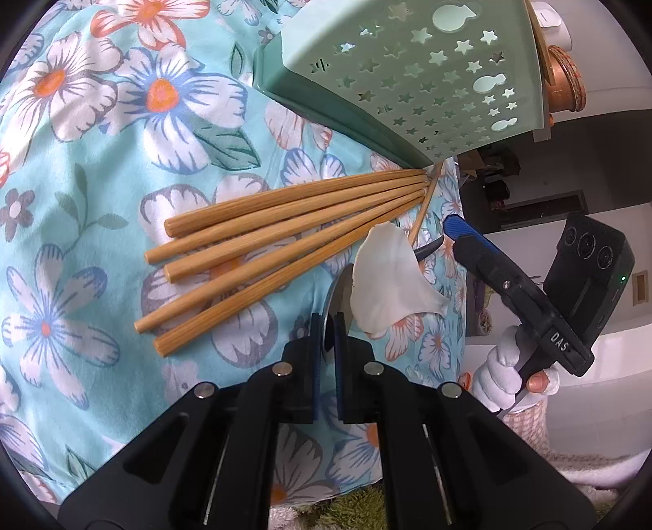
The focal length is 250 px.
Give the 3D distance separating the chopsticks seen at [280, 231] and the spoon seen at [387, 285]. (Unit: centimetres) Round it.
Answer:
Approximately 8 centimetres.
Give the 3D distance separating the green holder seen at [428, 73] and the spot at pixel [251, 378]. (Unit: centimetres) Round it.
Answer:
Approximately 17 centimetres.
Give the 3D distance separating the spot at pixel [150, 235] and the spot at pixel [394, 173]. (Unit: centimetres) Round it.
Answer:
Approximately 17 centimetres.
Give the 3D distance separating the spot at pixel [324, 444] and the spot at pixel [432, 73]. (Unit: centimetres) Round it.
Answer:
Approximately 20 centimetres.
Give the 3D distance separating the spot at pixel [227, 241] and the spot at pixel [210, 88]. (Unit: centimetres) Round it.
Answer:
Approximately 7 centimetres.
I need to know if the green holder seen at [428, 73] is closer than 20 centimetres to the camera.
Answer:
Yes.
